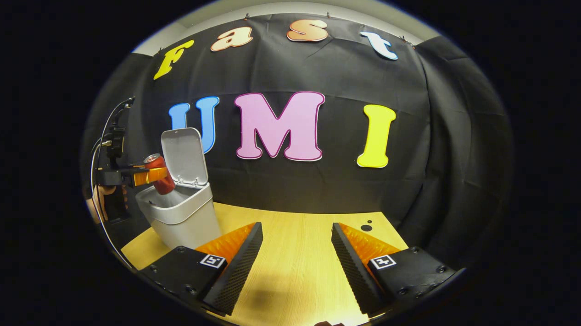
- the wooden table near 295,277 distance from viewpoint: 0.312 m.
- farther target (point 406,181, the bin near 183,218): Point 406,181.
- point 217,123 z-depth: 0.539 m.
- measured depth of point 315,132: 0.524 m.
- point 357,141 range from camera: 0.526 m.
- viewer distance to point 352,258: 0.072 m.
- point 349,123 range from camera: 0.504 m.
